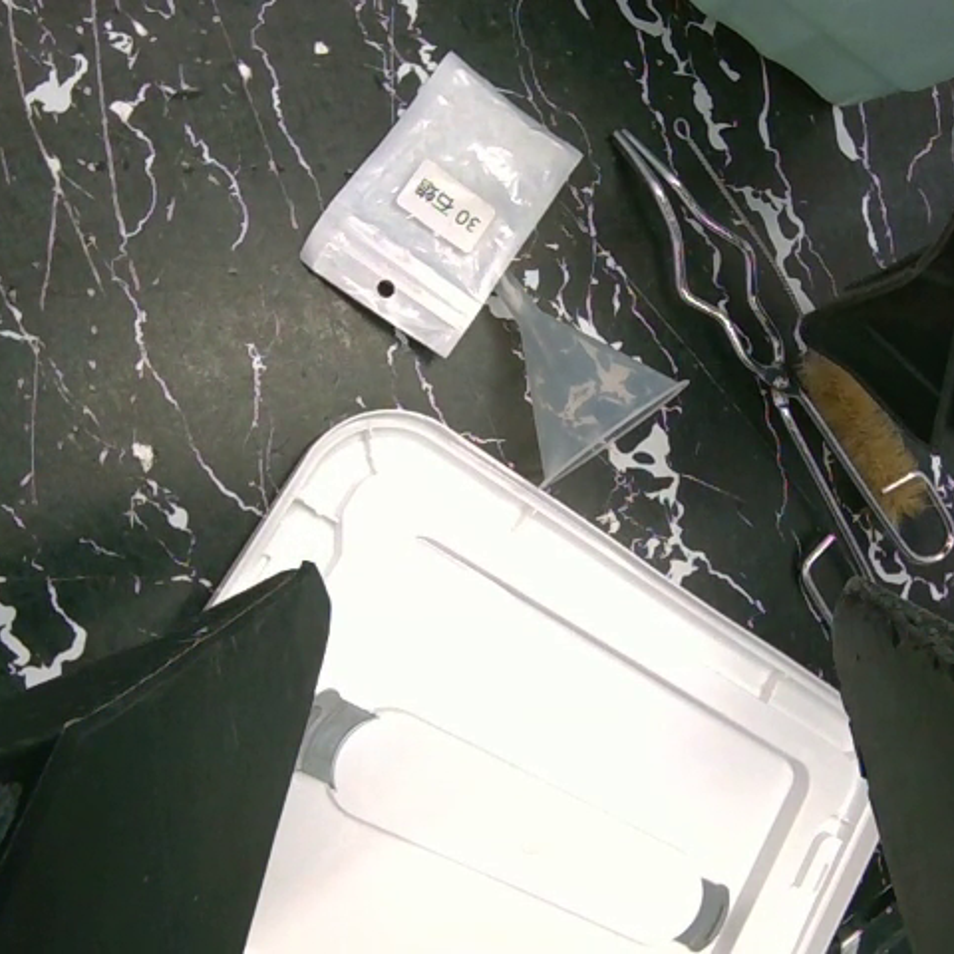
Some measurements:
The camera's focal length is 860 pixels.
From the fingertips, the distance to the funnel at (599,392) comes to 186mm.
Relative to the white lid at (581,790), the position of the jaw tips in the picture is higher.
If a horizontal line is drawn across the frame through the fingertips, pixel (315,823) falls below it.
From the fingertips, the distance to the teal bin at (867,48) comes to 276mm.
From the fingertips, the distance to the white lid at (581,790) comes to 206mm.
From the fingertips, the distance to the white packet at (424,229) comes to 184mm.
